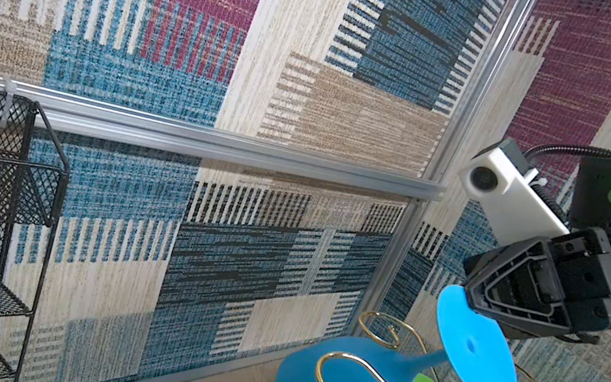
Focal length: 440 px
Who's closer to the camera, the spot at 503,210 or the spot at 591,96?
A) the spot at 503,210
B) the spot at 591,96
A) the spot at 503,210
Can you tell how much farther the camera is from the spot at 392,253 than from the spot at 180,379?
A) 34 cm
B) 62 cm
A) 34 cm
distance camera the spot at 265,233
A) 73 cm
B) 13 cm
C) 41 cm
D) 23 cm
A) 73 cm
What depth would a depth sensor at the camera report for the spot at 410,54?
A) 76 cm
B) 139 cm
A) 76 cm
In this picture, how far from the camera is the spot at 602,95?
A) 121 cm
B) 82 cm
B) 82 cm
